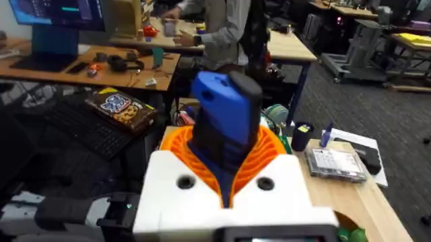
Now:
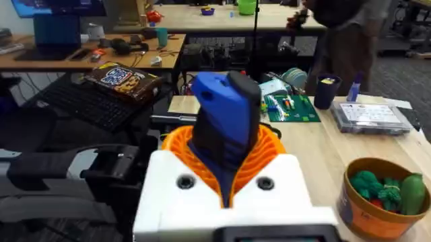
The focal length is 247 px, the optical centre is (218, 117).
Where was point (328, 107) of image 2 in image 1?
[303, 150]
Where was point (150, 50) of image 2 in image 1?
[145, 69]
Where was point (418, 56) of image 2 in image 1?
[392, 88]
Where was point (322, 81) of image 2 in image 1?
[299, 128]
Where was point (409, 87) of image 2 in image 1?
[382, 117]
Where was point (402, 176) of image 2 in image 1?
[351, 228]
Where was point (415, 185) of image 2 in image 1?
[360, 238]
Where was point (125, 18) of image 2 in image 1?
[122, 30]
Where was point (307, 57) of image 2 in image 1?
[291, 85]
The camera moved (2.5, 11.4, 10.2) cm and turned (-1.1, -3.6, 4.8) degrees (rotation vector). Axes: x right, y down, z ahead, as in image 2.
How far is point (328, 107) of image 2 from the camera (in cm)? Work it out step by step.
In image 1: (303, 150)
Lens distortion: small
With the camera's turn undone = (303, 150) rotated by (1.1, 3.6, -4.8) degrees = (323, 138)
Disparity in y = 138 - 107 = 31 px
Pixels from centre = 138 - 117 = 21 px
Depth = (focal length · move down - pixels from centre · move ahead) / disparity = (247 · 11.4 - 21 · 10.2) / 31 = (2815.8 - 214.2) / 31 = 2601.6 / 31 = 83.9 cm
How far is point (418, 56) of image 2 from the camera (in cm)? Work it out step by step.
In image 1: (392, 88)
Lens distortion: small
With the camera's turn undone = (392, 88) rotated by (1.1, 3.6, -4.8) degrees = (413, 66)
Disparity in y = 66 - 56 = 10 px
Pixels from centre = 66 - 117 = -51 px
Depth = (focal length · move down - pixels from centre · move ahead) / disparity = (247 · 11.4 - (-51) · 10.2) / 10 = (2815.8 - (-520.2)) / 10 = 3336 / 10 = 333.6 cm
